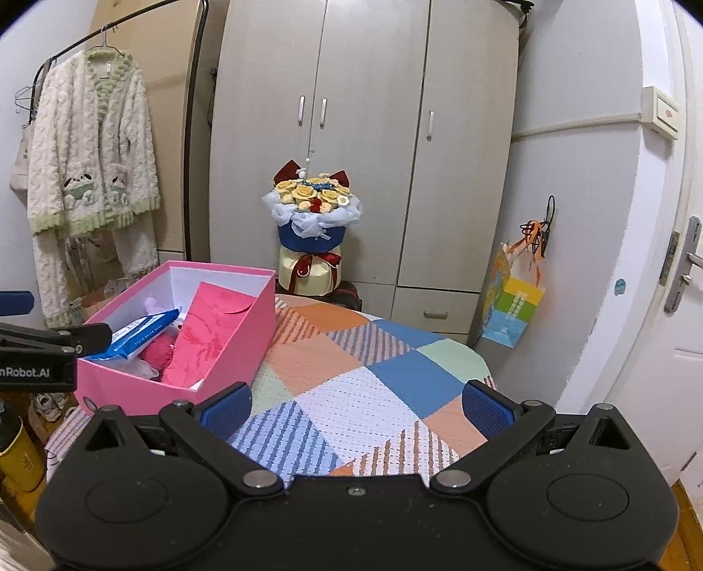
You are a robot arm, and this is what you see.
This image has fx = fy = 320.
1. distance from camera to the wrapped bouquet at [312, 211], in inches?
About 32.7 in
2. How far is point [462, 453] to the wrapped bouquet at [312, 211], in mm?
About 686 mm
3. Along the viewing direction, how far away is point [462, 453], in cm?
About 36.4 cm
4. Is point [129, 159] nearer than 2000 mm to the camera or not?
Yes
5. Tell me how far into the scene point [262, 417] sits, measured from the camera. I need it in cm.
About 38.4 cm
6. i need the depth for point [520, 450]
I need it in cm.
About 6.2 cm
